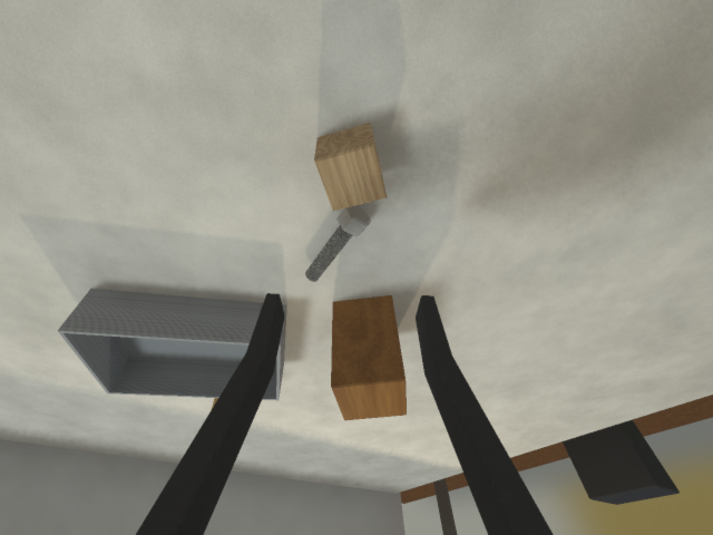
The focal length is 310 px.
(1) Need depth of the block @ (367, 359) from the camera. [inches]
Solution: The depth is 7.8in.
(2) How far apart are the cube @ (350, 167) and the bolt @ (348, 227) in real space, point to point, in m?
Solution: Roughly 0.042m in a straight line.
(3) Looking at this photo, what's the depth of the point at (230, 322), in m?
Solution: 0.218m or so.
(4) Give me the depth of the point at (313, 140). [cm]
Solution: 15.4cm or so.
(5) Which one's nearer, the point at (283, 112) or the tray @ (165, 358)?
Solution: That's the point at (283, 112).
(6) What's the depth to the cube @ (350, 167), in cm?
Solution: Around 13.6cm.
